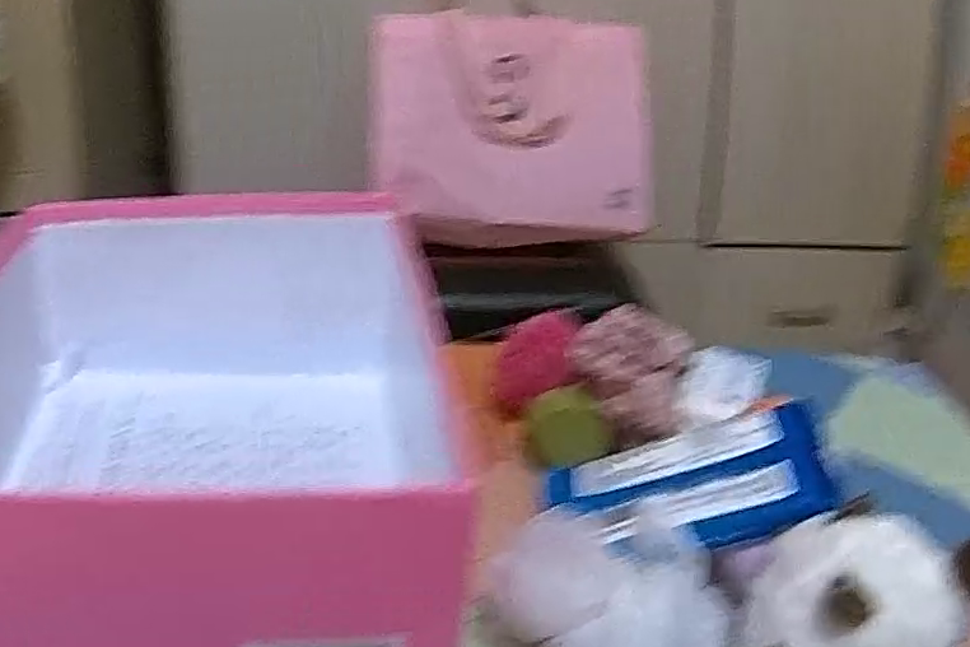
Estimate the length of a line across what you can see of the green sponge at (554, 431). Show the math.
True size ~ 3.7 cm
Opposite edges: (529, 442), (601, 413)
Size in the image = sqrt((601 - 529)**2 + (442 - 413)**2) = 78 px
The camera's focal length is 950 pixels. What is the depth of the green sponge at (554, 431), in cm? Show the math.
Depth = focal length * true size / size in the image = 950 * 3.7 / 78 = 45.1 cm
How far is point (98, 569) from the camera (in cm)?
26.2
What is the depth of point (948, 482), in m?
0.451
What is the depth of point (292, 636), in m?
0.277
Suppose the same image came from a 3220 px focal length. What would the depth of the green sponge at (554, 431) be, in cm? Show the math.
Depth = focal length * true size / size in the image = 3220 * 3.7 / 78 = 152.7 cm
